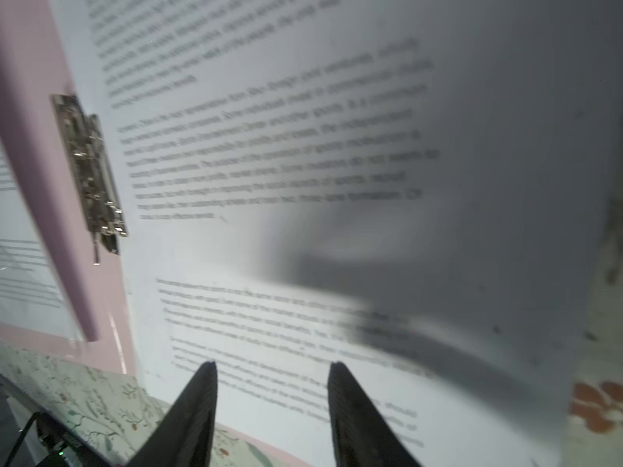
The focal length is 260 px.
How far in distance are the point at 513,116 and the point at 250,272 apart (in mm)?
106

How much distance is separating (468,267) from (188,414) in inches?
3.68

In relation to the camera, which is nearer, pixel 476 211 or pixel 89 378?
pixel 476 211

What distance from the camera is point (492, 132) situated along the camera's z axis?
0.080 m

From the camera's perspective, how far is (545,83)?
2.93 inches

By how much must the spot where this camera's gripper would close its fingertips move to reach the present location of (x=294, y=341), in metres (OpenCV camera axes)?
(0.006, 0.000, 0.033)

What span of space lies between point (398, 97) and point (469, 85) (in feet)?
0.058

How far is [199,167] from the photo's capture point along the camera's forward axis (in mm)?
114

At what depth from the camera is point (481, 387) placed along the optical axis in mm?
105

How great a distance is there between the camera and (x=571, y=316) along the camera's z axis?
89 millimetres

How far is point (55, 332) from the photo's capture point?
239 mm

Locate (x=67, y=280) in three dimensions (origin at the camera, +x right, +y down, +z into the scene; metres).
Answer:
(-0.200, 0.036, 0.189)

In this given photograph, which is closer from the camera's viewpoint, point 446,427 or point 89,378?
point 446,427

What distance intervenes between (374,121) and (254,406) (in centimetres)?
15.5

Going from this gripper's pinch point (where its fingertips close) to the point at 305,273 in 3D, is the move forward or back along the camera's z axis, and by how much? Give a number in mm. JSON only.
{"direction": "forward", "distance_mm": 19}

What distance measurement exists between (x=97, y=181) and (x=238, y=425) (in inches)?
6.61

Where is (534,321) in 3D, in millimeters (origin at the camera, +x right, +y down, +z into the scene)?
(68, 25, 93)

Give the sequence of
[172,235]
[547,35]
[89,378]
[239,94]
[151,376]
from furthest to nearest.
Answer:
[89,378] → [151,376] → [172,235] → [239,94] → [547,35]

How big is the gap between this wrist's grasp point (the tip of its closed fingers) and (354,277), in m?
0.047

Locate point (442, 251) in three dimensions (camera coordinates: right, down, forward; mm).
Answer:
(42, 5, 95)

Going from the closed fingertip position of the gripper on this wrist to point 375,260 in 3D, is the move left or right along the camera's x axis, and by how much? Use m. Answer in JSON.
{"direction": "right", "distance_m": 0.038}

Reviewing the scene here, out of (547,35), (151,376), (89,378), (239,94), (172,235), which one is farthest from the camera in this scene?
(89,378)

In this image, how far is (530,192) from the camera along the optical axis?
0.082 metres

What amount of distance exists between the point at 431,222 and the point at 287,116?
0.060 meters

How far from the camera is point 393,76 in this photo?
8.3 cm

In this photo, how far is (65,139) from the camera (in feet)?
0.438

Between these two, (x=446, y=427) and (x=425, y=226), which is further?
(x=446, y=427)
